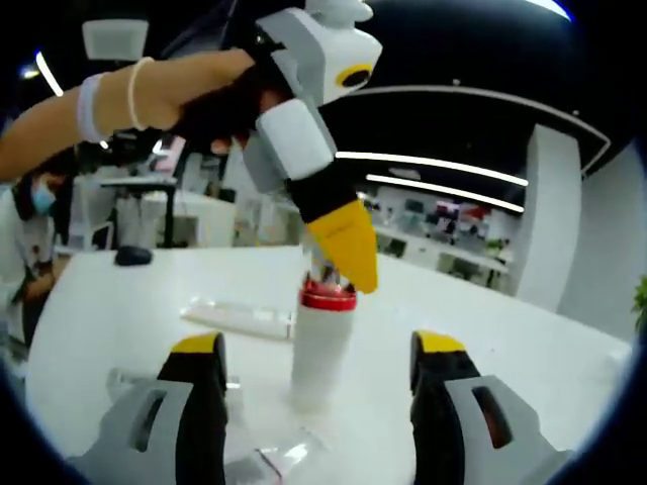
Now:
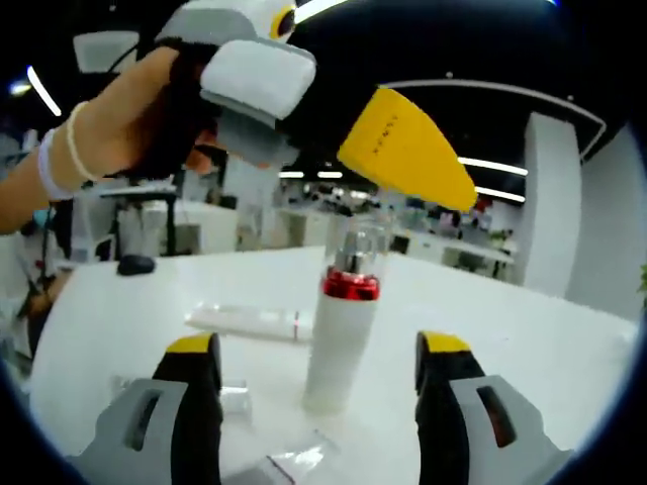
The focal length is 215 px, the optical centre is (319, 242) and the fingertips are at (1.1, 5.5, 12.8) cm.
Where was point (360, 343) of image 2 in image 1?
[340, 349]
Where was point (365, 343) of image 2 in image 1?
[345, 348]
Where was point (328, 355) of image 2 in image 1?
[310, 358]
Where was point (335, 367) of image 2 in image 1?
[317, 369]
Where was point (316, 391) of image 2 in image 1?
[300, 391]
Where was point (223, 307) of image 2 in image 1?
[219, 304]
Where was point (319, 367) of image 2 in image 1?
[302, 368]
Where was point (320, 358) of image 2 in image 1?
[303, 360]
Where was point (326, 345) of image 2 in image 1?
[307, 348]
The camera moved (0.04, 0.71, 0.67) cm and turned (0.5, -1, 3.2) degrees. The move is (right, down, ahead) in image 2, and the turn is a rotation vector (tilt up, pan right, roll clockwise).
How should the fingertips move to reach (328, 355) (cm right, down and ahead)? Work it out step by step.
Same point in image 1: (310, 358)
Lens distortion: small
Without the rotation = (310, 358) rotated by (-0.5, 1, -3.2) degrees = (320, 361)
Parallax in x = 320 - 328 = -8 px, too small to triangulate
Depth by eye ≈ 13.5 cm
Right of the camera ≈ 0.6 cm
Down from the camera ≈ 7.9 cm
Offset = (right, down, depth) - fingertips = (0.6, 7.9, 13.5) - (1.1, 5.5, 12.8) = (-0.5, 2.4, 0.7) cm
Would the fingertips close on that exact spot? no
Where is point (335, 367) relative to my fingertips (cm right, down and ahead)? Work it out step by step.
Same point in image 1: (317, 369)
Lens distortion: too large to triangulate
Depth by eye ≈ 13.5 cm
Right of the camera ≈ 1.1 cm
Down from the camera ≈ 9.0 cm
Offset = (right, down, depth) - fingertips = (1.1, 9.0, 13.5) - (1.1, 5.5, 12.8) = (0.0, 3.5, 0.7) cm
Would the fingertips close on that exact spot? no
